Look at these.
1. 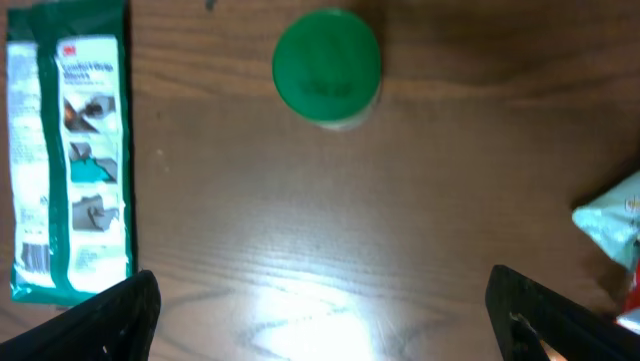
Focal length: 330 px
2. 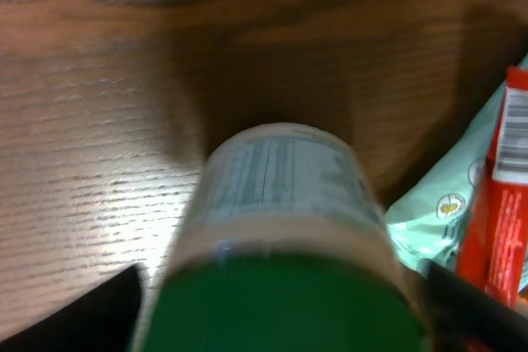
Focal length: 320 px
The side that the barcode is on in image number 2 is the right.
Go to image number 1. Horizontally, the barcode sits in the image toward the left.
